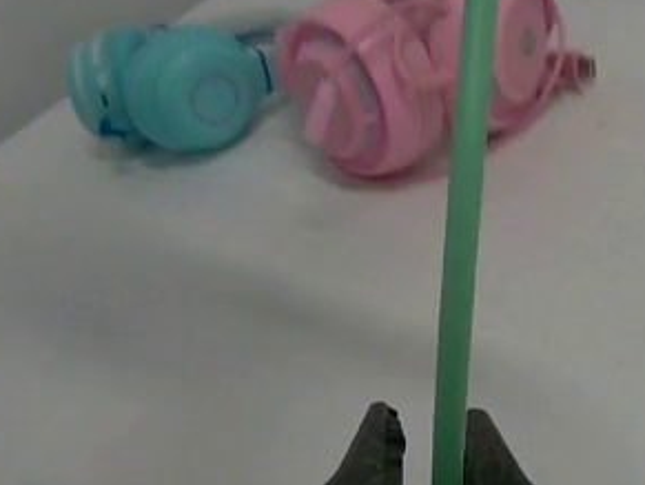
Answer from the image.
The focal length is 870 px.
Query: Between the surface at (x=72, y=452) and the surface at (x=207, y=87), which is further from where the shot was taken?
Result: surface at (x=207, y=87)
